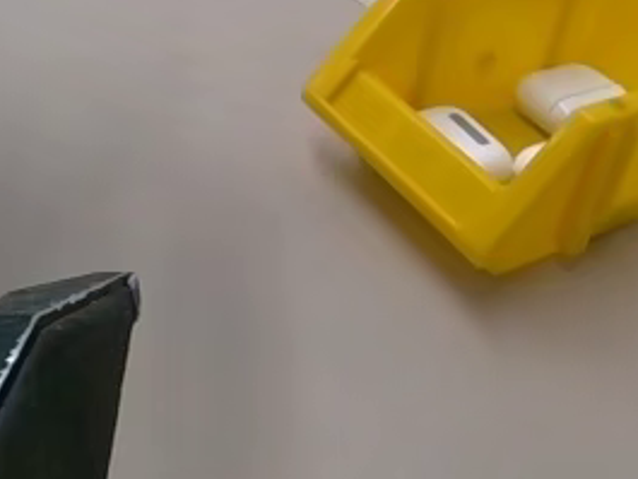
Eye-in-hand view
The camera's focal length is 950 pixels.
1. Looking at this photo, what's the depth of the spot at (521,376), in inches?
12.3 in
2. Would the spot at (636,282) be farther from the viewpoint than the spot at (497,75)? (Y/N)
N
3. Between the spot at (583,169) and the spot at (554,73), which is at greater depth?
the spot at (554,73)
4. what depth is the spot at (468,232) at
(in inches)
13.2 in
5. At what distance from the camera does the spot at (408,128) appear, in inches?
14.0 in
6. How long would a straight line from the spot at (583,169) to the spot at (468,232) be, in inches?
2.0 in
